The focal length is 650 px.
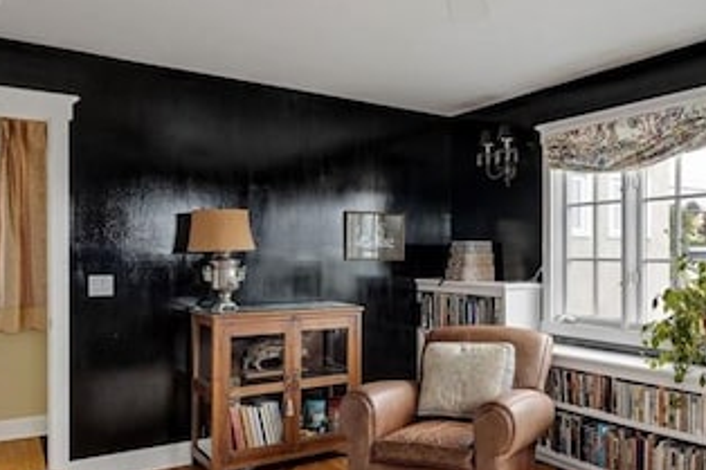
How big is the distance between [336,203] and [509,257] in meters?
1.30

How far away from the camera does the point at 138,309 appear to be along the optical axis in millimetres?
4066

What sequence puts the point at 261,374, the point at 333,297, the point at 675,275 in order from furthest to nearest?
1. the point at 333,297
2. the point at 261,374
3. the point at 675,275

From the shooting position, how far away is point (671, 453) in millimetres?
2916

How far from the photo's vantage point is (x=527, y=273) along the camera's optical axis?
440cm

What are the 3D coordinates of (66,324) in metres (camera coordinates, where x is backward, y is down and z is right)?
(-3.87, 0.50, -1.50)

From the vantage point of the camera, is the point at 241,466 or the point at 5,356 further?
the point at 5,356

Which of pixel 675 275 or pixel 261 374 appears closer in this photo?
pixel 675 275

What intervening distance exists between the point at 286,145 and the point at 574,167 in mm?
1917

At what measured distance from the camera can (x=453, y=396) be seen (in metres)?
3.23

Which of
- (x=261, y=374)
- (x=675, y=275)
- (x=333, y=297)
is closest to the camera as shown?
(x=675, y=275)

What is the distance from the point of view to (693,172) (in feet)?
10.9

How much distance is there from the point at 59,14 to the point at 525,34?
7.20 ft

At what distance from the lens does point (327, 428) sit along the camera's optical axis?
13.4 ft

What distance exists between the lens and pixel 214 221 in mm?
3919

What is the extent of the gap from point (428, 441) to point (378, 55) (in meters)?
2.10

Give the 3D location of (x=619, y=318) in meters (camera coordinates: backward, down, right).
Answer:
(-3.73, 0.51, 1.65)

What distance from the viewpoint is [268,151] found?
4.45m

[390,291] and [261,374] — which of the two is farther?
[390,291]

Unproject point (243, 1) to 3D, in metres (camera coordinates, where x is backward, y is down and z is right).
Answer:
(-3.01, -1.02, -0.44)

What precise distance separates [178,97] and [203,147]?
0.32m

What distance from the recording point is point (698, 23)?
2878 mm

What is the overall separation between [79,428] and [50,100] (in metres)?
1.79
